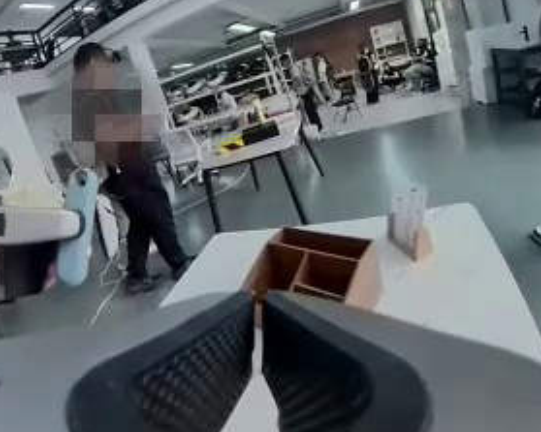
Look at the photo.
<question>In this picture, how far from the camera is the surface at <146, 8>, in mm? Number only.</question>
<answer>3381</answer>
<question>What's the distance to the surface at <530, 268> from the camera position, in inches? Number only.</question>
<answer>47.9</answer>
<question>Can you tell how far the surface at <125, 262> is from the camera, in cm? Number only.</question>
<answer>259.2</answer>
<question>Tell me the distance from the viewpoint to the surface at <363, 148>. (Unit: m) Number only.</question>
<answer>3.367</answer>
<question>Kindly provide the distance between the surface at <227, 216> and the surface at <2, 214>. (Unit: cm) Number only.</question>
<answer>261.6</answer>
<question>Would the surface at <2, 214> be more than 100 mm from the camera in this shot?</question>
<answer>yes</answer>
